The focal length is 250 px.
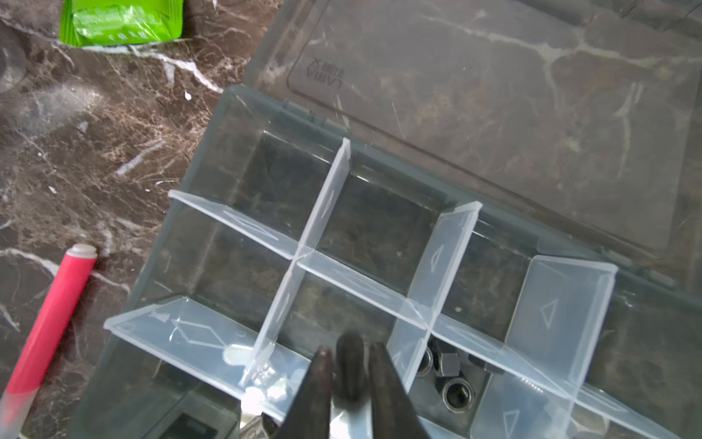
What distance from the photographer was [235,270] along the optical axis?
17.8 centimetres

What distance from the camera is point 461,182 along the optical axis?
0.589 ft

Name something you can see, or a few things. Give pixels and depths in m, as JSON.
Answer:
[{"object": "containers", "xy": [380, 224], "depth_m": 0.177}]

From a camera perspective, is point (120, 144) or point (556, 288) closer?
point (556, 288)

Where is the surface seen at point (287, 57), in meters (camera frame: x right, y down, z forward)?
(-0.049, -0.115, 0.190)

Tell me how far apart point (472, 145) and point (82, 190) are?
0.963 feet

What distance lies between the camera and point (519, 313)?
0.165 m

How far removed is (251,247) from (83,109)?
0.166 metres

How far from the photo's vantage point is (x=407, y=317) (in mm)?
119

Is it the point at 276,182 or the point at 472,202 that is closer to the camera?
the point at 472,202

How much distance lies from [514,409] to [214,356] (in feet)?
0.554

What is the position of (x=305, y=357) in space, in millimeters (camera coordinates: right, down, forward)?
(-32, 90, 169)

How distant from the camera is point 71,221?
0.185m

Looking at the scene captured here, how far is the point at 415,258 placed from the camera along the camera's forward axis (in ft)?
0.576

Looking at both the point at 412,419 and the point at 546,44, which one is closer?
the point at 412,419

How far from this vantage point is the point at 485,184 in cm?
18.0

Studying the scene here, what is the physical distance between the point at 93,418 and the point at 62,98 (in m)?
0.214

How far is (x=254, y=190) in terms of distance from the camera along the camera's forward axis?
0.180m
